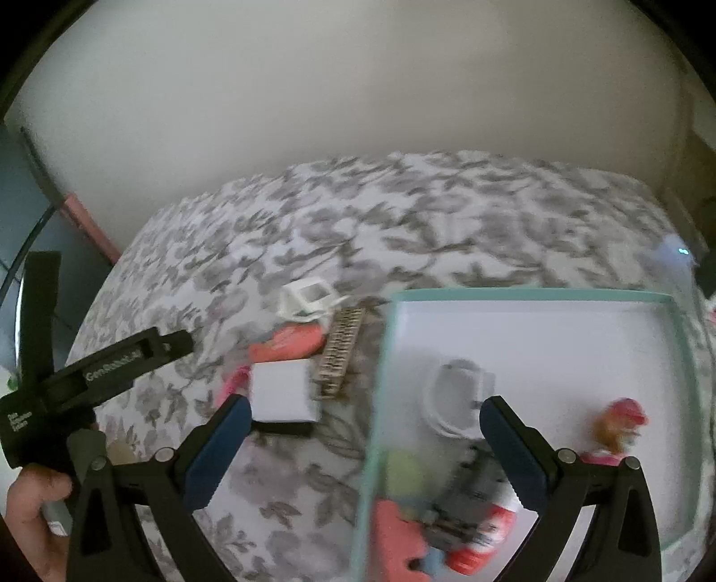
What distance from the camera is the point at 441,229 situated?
0.277 m

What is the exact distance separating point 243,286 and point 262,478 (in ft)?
0.733

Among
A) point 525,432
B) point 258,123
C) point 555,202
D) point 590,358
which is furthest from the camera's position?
point 258,123

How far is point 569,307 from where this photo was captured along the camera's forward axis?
0.624 ft

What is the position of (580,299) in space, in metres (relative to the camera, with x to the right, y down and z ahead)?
(0.184, -0.014, 0.180)

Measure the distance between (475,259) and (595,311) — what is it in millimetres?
131

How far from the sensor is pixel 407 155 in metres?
0.392

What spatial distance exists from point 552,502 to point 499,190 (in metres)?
0.353

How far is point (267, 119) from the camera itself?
42.9 centimetres

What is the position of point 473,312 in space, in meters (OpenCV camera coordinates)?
(0.093, -0.003, 0.218)

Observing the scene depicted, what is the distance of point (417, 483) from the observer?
0.153 m

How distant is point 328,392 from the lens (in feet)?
0.674

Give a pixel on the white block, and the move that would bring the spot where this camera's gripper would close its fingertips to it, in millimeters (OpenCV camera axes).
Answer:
[282,396], offset (-53, 16, 40)

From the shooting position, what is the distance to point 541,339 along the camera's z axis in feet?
0.626

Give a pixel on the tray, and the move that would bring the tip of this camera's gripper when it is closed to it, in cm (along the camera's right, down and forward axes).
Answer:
[582, 297], offset (18.4, -5.2, 4.9)

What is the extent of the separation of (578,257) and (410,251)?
0.615ft

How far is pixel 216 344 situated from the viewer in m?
0.279

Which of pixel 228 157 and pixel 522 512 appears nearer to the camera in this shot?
pixel 522 512

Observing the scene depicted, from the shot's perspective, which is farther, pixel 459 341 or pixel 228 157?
pixel 228 157
